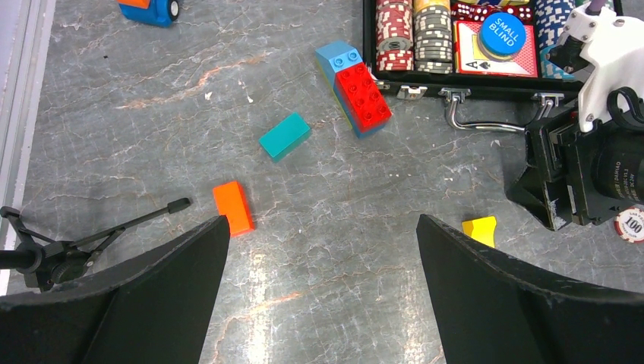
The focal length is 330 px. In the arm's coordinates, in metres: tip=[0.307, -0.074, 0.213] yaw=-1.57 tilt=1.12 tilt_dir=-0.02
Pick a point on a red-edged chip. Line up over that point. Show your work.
Red-edged chip: pixel (629, 220)
Spot straight below the gripper: (317, 245)
Gap right in the picture ≈ 0.346 m
Gap up in the picture ≈ 0.026 m
Picture right, in the arm's axes = (cos(yaw), sin(yaw)) = (cos(-1.57), sin(-1.57)) = (0.001, -1.000)
Picture up, in the arm's axes = (-sin(yaw), cos(yaw)) = (1.000, 0.001)
Move = gap right * picture right + gap up * picture up = 0.346 * (0.001, -1.000) + 0.026 * (1.000, 0.001) = (0.026, -0.346) m
Target = tip + move = (0.307, -0.074) + (0.026, -0.346) = (0.333, -0.420) m
Length of the move = sqrt(0.026^2 + (-0.346)^2) = 0.347 m
Already lined up (within 0.02 m)? 0.347 >= 0.02, so no
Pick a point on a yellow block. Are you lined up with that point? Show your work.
Yellow block: pixel (479, 227)
Spot straight below the gripper: (317, 245)
Gap right in the picture ≈ 0.165 m
Gap up in the picture ≈ 0.016 m
Picture right, in the arm's axes = (cos(yaw), sin(yaw)) = (cos(-1.57), sin(-1.57)) = (0.001, -1.000)
Picture up, in the arm's axes = (-sin(yaw), cos(yaw)) = (1.000, 0.001)
Move = gap right * picture right + gap up * picture up = 0.165 * (0.001, -1.000) + 0.016 * (1.000, 0.001) = (0.016, -0.165) m
Target = tip + move = (0.307, -0.074) + (0.016, -0.165) = (0.323, -0.239) m
Length of the move = sqrt(0.016^2 + (-0.165)^2) = 0.166 m
Lined up (within 0.02 m)? 0.166 >= 0.02, so no
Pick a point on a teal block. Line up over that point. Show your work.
Teal block: pixel (287, 136)
Spot straight below the gripper: (317, 245)
Gap right in the picture ≈ -0.032 m
Gap up in the picture ≈ 0.110 m
Picture right, in the arm's axes = (cos(yaw), sin(yaw)) = (cos(-1.57), sin(-1.57)) = (0.001, -1.000)
Picture up, in the arm's axes = (-sin(yaw), cos(yaw)) = (1.000, 0.001)
Move = gap right * picture right + gap up * picture up = -0.032 * (0.001, -1.000) + 0.110 * (1.000, 0.001) = (0.110, 0.032) m
Target = tip + move = (0.307, -0.074) + (0.110, 0.032) = (0.417, -0.042) m
Length of the move = sqrt(0.110^2 + 0.032^2) = 0.115 m
Already lined up (within 0.02 m)? 0.115 >= 0.02, so no
